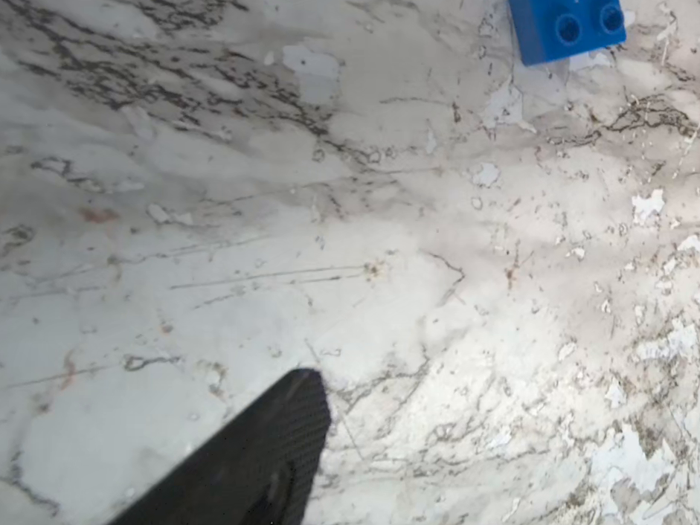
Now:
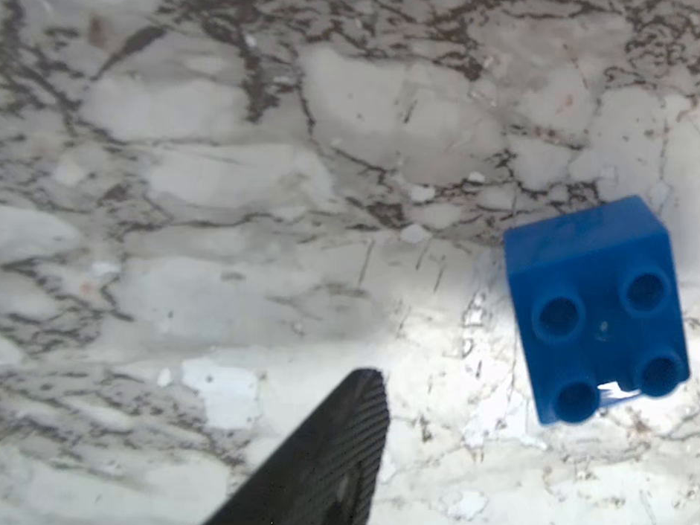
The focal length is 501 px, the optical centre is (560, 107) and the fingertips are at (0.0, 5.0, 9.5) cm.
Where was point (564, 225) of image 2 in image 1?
out of view
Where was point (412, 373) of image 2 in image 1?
[446, 68]
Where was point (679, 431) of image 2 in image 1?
[617, 124]
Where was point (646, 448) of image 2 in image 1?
[598, 136]
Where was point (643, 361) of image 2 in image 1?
[604, 10]
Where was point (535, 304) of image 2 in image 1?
out of view
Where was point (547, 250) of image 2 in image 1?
out of view
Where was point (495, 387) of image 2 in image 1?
[501, 82]
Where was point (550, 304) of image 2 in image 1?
out of view
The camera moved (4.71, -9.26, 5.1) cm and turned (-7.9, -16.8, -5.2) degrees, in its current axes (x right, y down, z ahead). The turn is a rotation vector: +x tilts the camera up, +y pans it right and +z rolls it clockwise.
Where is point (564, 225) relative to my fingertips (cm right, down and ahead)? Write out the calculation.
Same point in image 1: out of view, so can't triangulate
Depth by eye ≈ 10.6 cm
Right of the camera ≈ 0.1 cm
Down from the camera ≈ 2.3 cm
From the fingertips = (right, down, depth) - fingertips = (0.1, 2.3, 10.6) - (0.0, 5.0, 9.5) = (0.1, -2.7, 1.1) cm
If I closed now, would that point be between the fingertips? no
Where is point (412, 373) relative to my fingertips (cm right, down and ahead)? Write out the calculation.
Same point in image 1: (446, 68)
Lens distortion: small
Corrected for the turn = (446, 68) rotated by (7.9, 16.8, 5.2) degrees = (601, -5)
Disparity in y = -5 - 373 = -378 px
Pixels from centre = -5 - 107 = -112 px
Depth = (focal length · move down - pixels from centre · move ahead) / disparity = (501 · (-9.26) - (-112) · 5.1) / (-378) = (-4639.26 - (-571.2)) / (-378) = -4068.06 / (-378) = 10.8 cm
Right of the camera ≈ -3.2 cm
Down from the camera ≈ 5.4 cm
From the fingertips = (right, down, depth) - fingertips = (-3.2, 5.4, 10.8) - (0.0, 5.0, 9.5) = (-3.2, 0.4, 1.3) cm
If I closed now, would that point be between the fingertips? maybe
